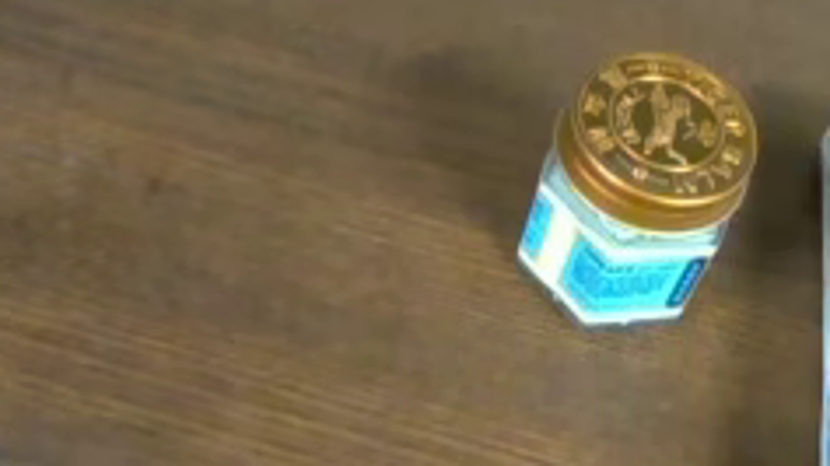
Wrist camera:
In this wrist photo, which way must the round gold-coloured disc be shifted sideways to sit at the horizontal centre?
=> left
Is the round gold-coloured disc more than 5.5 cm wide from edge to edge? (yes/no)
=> No
